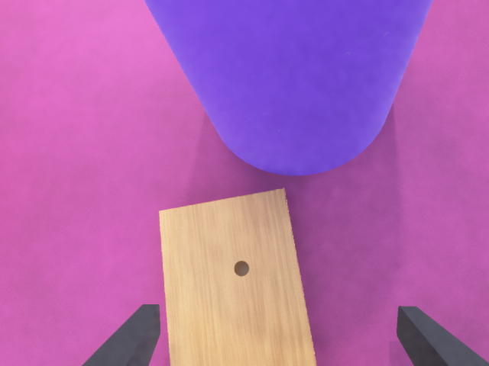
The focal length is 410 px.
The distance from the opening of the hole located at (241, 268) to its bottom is 0.8 cm.
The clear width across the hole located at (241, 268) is 0.7 cm.
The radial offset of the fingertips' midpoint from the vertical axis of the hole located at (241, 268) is 2.9 cm.
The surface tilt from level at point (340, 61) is 89°.
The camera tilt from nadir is 20°.
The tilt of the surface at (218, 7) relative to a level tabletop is 90°.
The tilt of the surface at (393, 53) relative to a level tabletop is 89°.
